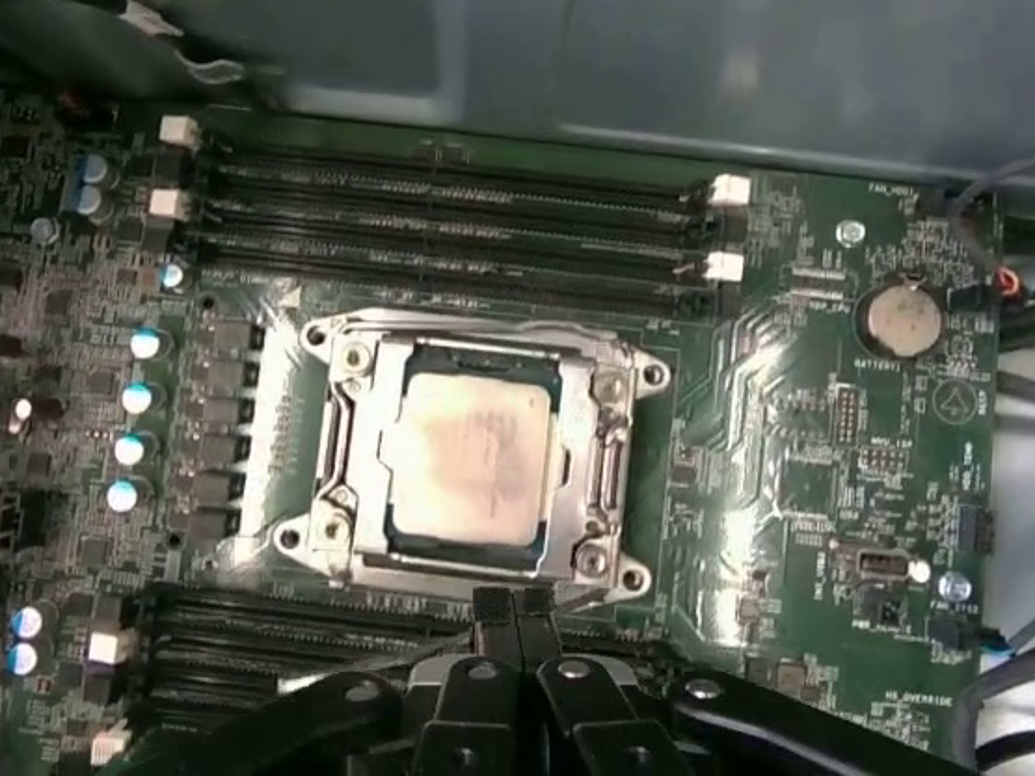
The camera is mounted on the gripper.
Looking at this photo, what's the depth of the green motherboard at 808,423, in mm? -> 203 millimeters
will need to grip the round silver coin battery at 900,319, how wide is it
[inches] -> 0.8 inches
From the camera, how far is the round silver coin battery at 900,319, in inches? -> 7.8 inches
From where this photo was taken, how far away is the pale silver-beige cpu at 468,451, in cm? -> 19.5 centimeters
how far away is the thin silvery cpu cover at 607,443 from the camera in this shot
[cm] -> 19.7 centimeters
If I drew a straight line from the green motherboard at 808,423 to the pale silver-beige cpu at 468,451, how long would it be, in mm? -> 95 millimeters
